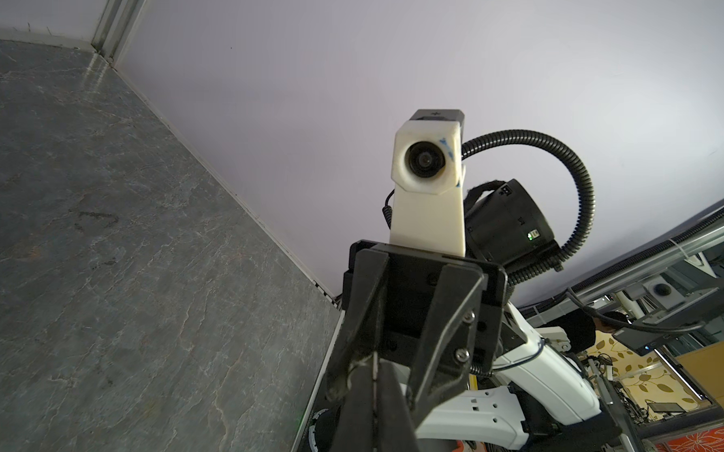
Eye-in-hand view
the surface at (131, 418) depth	30.7 centimetres
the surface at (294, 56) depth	53.2 centimetres
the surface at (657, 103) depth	46.1 centimetres
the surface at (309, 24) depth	50.8 centimetres
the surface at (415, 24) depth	48.0 centimetres
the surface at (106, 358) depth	31.9 centimetres
